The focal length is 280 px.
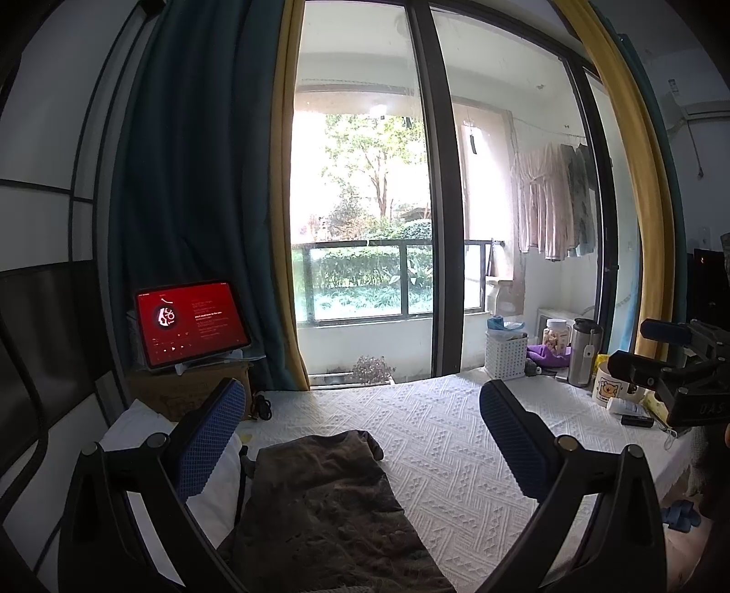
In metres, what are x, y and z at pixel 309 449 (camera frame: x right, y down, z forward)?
(-0.088, 0.244, 0.410)

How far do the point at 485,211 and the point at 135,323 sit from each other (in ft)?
7.55

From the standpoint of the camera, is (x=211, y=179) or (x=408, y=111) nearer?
(x=211, y=179)

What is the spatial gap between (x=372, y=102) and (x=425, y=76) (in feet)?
0.65

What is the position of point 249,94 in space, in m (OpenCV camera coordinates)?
(-0.233, -0.425, 0.422)

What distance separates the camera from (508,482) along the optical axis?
1.076 ft

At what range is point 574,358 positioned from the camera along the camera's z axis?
543 millimetres

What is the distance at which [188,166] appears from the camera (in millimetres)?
505

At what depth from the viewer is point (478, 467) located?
0.38m

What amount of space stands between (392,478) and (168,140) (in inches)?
32.98

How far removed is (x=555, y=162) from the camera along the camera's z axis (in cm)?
126.0

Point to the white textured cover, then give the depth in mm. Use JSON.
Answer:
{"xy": [456, 438], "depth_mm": 467}

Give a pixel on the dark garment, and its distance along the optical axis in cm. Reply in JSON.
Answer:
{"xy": [329, 511], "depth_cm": 29.1}

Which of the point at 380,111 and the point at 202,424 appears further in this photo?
the point at 380,111

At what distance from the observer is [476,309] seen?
2.44 m

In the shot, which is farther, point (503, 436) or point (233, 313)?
point (233, 313)

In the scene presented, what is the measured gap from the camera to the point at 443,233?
71.6 cm

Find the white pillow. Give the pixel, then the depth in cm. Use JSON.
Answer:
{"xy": [137, 429], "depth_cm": 31.1}

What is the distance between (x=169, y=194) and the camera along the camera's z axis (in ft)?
1.68

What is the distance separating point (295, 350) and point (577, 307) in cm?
251.3
